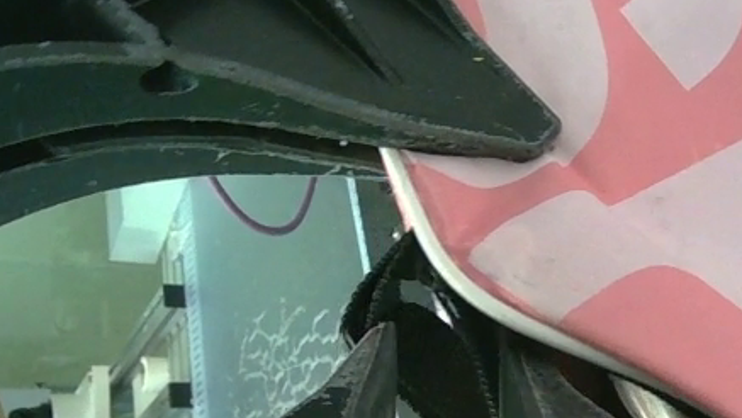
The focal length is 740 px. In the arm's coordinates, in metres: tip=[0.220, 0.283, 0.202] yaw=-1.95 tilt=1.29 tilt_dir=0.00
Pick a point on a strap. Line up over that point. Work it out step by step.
Strap: at (445, 355)
Where the gripper would land: (446, 341)
Gap right in the picture ≈ 0.002 m
Gap up in the picture ≈ -0.003 m
Picture right, in the arm's axes = (cos(yaw), sin(yaw)) = (cos(-1.95), sin(-1.95)) = (-0.370, -0.929)
Picture up, in the arm's axes = (-sin(yaw), cos(yaw)) = (0.929, -0.370)
Move = gap right * picture right + gap up * picture up = 0.002 * (-0.370, -0.929) + (-0.003) * (0.929, -0.370) = (-0.004, -0.001) m
Goal = tip + move = (0.220, 0.283) + (-0.004, -0.001) = (0.216, 0.282) m
Distance to move = sqrt((-0.004)^2 + (-0.001)^2) = 0.004 m
Already lined up (within 0.02 m)? 0.004 < 0.02, so yes
